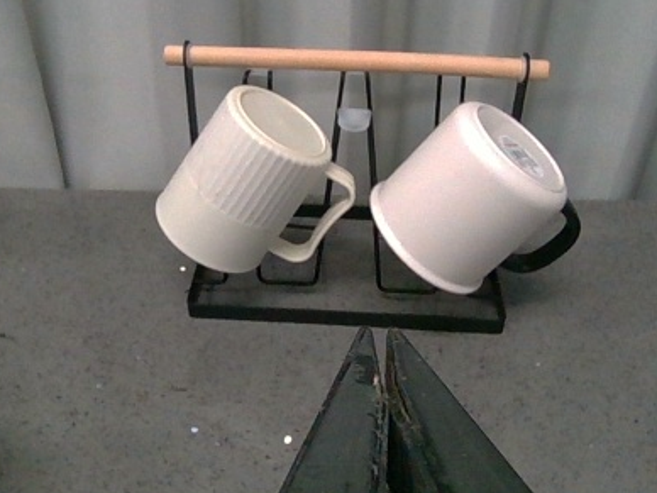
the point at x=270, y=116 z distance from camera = 0.41m
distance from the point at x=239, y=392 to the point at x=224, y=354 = 0.03m
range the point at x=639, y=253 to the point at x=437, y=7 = 0.26m
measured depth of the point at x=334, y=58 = 0.44m
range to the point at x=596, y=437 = 0.42m
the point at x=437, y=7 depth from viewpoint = 0.54m
